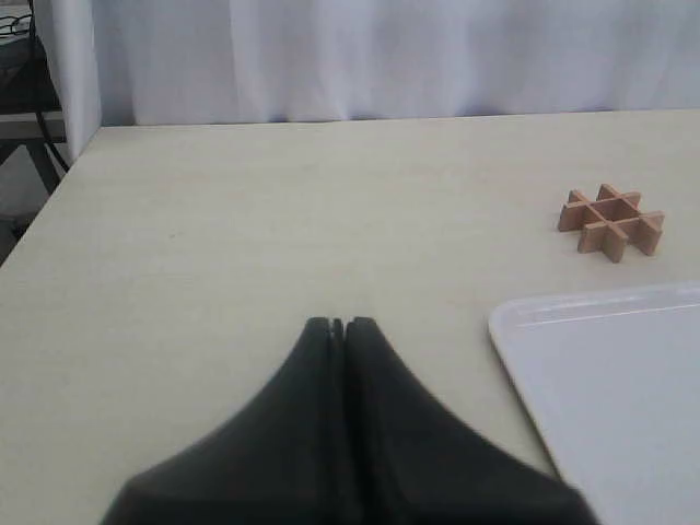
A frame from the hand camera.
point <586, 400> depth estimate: 32.2 cm
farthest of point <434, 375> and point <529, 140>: point <529, 140>
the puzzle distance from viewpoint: 44.3 cm
